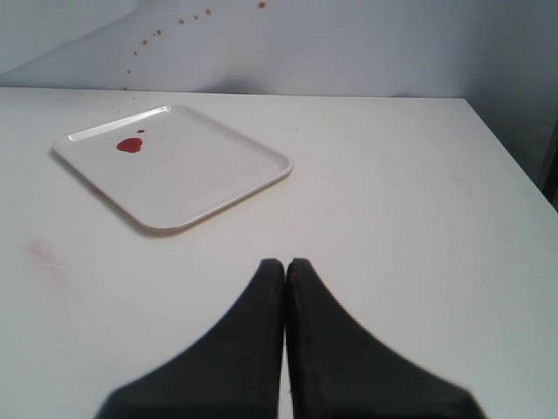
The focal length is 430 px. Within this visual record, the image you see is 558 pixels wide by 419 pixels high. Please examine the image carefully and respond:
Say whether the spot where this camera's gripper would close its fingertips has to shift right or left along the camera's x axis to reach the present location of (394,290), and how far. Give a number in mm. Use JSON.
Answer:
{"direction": "right", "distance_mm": 97}

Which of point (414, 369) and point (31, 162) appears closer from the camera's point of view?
point (414, 369)

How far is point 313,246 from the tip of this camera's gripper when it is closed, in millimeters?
299

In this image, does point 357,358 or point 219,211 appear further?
point 219,211

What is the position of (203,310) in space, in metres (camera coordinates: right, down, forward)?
(-0.061, 0.095, 0.349)

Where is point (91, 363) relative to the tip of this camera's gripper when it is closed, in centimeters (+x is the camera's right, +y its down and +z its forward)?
(-13.5, 8.8, 18.8)

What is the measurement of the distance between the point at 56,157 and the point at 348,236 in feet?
1.279

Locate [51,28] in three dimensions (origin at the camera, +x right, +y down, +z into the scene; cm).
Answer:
(-37.1, -26.8, 70.9)

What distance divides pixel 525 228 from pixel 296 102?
1.363 feet

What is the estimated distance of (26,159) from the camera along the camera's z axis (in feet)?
1.821

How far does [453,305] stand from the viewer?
0.357 metres

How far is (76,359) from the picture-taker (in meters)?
0.311

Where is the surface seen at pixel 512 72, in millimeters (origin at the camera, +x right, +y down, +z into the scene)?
(376, -193, 701)

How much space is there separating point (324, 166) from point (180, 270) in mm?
241

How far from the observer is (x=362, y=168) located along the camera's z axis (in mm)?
545

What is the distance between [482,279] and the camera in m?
0.381

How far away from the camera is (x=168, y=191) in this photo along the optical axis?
19.43 inches

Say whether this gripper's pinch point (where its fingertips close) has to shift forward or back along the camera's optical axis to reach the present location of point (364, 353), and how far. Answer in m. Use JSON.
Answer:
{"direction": "back", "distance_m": 0.050}

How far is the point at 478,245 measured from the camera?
41.9 centimetres

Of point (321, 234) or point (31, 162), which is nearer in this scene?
point (321, 234)

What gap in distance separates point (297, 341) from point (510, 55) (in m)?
0.747

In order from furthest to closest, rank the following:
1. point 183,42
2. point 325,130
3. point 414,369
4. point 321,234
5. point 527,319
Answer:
point 183,42 > point 325,130 > point 321,234 > point 527,319 > point 414,369

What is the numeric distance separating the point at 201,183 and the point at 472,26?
492 mm

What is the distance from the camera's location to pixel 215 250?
410 mm

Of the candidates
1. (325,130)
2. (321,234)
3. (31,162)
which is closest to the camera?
(321,234)

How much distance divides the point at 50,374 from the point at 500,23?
72.7 cm

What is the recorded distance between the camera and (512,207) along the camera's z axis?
18.69 inches
